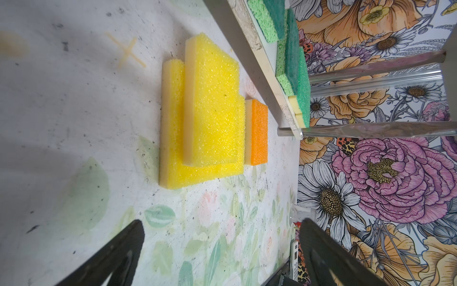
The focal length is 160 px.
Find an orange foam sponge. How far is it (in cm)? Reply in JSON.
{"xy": [256, 151], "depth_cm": 30.0}
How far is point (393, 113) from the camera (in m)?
0.684
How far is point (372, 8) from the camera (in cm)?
48.7
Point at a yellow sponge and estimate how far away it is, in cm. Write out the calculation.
Location: (211, 102)
Endpoints: (210, 164), (214, 43)
Size in the image = √((214 − 210)² + (164 − 43)²) = 121 px
True size ≈ 11.2 cm
Distance from the camera = focal length × true size ÷ size in the image = 160 × 11.2 ÷ 121 = 14.8 cm
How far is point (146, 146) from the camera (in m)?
0.147
